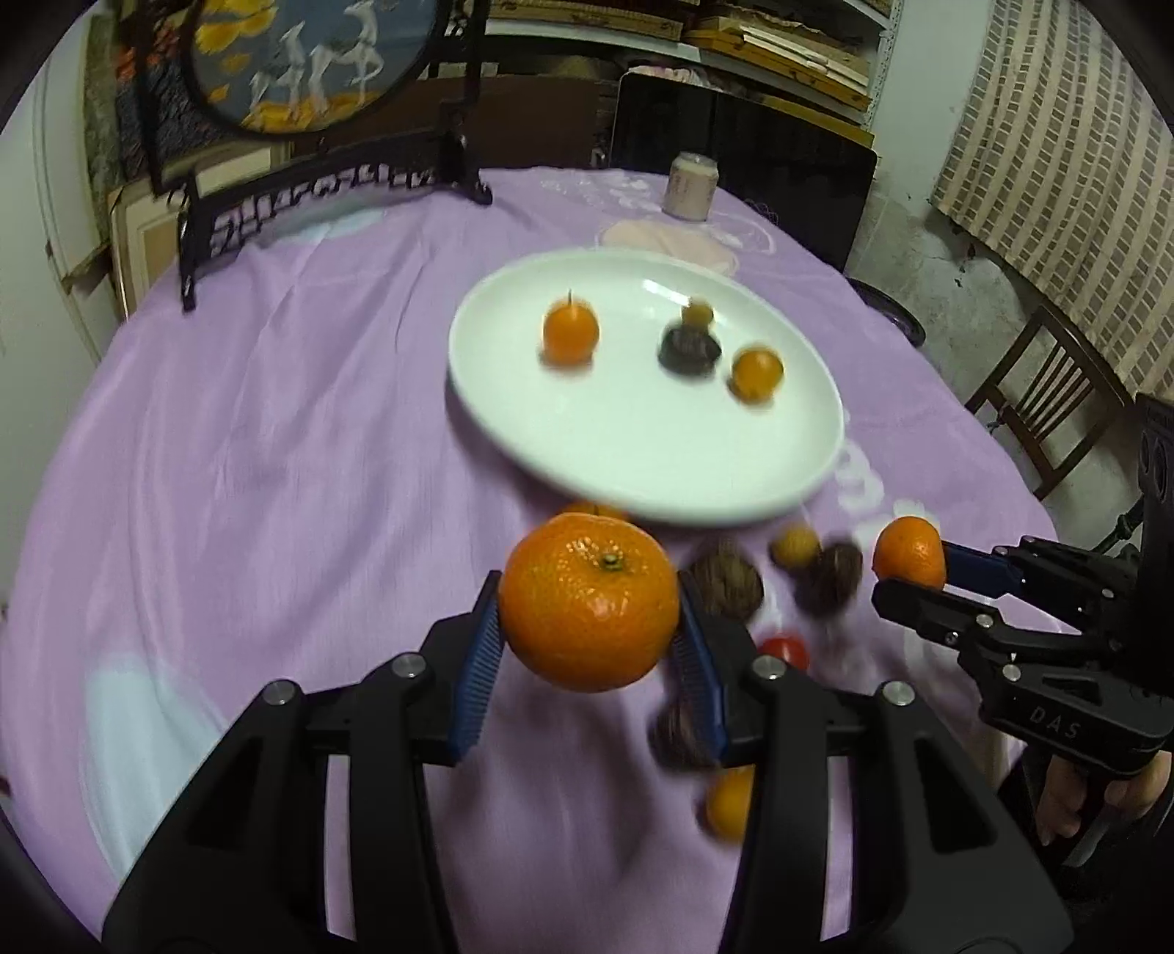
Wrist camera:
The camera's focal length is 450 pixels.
Prompt: Should the white plate @ [629, 435] go down or up in the frame in order to reach the large orange @ [588, 607]?
Response: down

Prompt: Fingers open to 30 mm. Is the large orange @ [588, 607] too wide for them?
Response: yep

Prompt: When the white plate @ [629, 435] is moved over to the large orange @ [588, 607], does it end up farther from the camera or closer to it?
Response: closer

